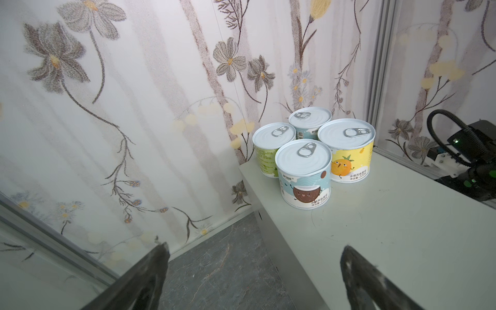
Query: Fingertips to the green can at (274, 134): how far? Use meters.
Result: 0.22 meters
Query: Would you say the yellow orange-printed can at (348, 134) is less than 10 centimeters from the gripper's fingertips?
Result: nope
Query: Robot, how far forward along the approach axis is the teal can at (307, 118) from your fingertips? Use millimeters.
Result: 245 millimeters
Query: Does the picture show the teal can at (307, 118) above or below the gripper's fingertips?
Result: above
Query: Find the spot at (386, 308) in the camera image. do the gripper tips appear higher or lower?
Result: higher
